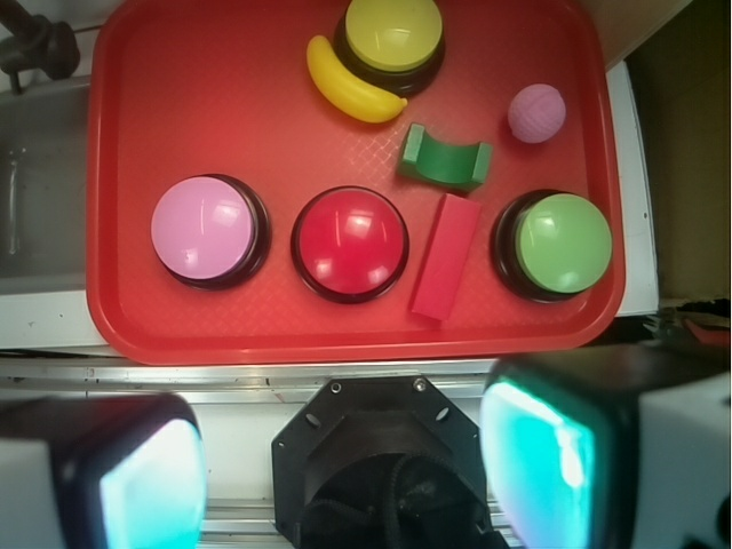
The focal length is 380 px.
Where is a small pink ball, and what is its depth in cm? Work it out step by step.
Location: (538, 111)
Edges: (508, 113), (565, 113)
Apparent size = 565 - 508 = 57 px
Real size ~ 4.1 cm
Distance = focal length * real size / apparent size = 380 * 4.1 / 57 = 27.3 cm
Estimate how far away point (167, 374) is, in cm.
28.4
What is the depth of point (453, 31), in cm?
30.0
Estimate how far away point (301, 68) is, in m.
0.29
